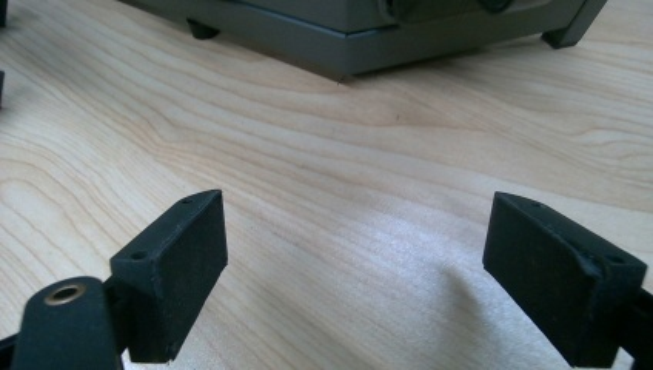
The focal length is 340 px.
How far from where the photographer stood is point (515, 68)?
21.4 cm

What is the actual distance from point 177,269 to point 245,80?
17.9cm

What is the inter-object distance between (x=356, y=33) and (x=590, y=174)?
139 mm

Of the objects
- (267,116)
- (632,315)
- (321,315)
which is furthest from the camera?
(267,116)

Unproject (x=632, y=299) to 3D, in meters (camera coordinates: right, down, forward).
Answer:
(0.058, 0.022, 0.063)

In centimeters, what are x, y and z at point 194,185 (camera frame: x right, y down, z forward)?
(-7.0, 0.1, 17.8)

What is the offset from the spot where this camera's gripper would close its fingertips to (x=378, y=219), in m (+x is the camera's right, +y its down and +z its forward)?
(0.016, 0.010, 0.048)

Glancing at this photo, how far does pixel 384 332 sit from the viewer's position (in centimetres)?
13.3

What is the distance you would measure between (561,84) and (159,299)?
23.9 cm

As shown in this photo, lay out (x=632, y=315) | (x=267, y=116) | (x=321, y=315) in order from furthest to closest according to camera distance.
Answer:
(x=267, y=116) > (x=321, y=315) > (x=632, y=315)

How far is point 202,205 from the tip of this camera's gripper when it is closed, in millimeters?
49

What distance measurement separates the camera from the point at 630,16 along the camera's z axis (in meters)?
0.24

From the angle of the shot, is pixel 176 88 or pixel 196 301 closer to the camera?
pixel 196 301

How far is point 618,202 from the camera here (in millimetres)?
156

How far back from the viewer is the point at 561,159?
0.17m

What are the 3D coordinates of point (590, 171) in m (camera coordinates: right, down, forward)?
(0.133, -0.006, 0.166)

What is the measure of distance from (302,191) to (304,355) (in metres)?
0.07

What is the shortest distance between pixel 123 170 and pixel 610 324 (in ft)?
0.69

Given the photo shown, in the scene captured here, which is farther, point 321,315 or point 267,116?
point 267,116

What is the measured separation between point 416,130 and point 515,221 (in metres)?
0.11

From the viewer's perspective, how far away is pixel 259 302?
5.53 inches

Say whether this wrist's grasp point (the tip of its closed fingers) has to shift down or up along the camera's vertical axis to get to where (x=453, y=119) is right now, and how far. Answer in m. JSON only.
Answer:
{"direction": "up", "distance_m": 0.044}

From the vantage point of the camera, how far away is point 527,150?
0.579 feet

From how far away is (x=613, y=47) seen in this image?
0.22 m

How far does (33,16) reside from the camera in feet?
0.97

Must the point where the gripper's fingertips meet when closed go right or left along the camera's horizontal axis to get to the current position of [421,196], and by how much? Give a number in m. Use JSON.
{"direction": "right", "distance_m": 0.038}

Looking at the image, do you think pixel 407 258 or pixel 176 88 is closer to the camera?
pixel 407 258
